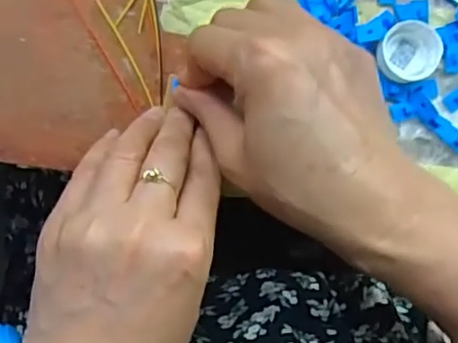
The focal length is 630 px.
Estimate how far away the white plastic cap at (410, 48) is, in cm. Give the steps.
Edge pixels: (376, 51), (443, 51)
Real span ≈ 3.6 cm
Apparent span = 443 − 376 = 67 px
Depth = focal length × real span / apparent span = 630 × 3.6 / 67 = 33.9 cm
